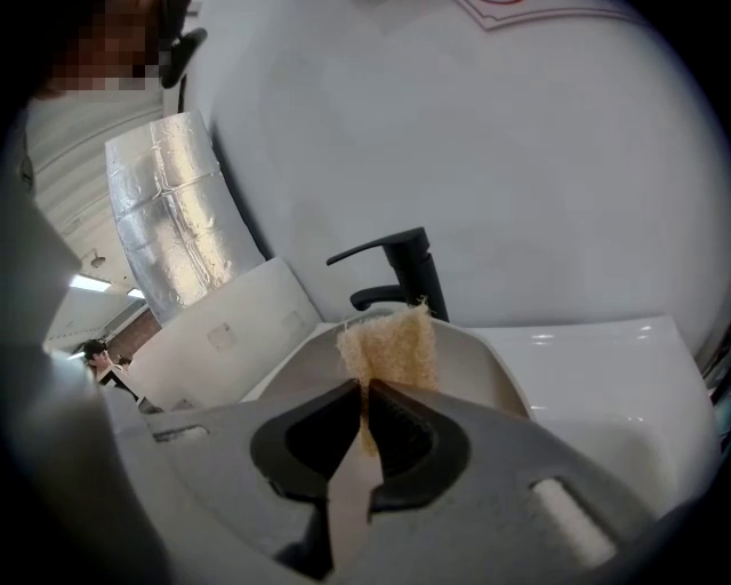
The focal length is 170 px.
Q: Depth reading at pixel <454, 210> (centimeters)? Just the number.
A: 19.2
Q: How do pixel <408, 167> and pixel <271, 301> compare, which is closer to the camera?
A: pixel <408, 167>
Q: I'm checking: pixel <488, 234> further than 10 cm from the camera?
A: yes
Q: Pixel <334, 287> closer than 90 cm to the lens?
A: yes
Q: camera to pixel <432, 267> distance pls
I need it in centimeters. Just the number.
A: 15.7
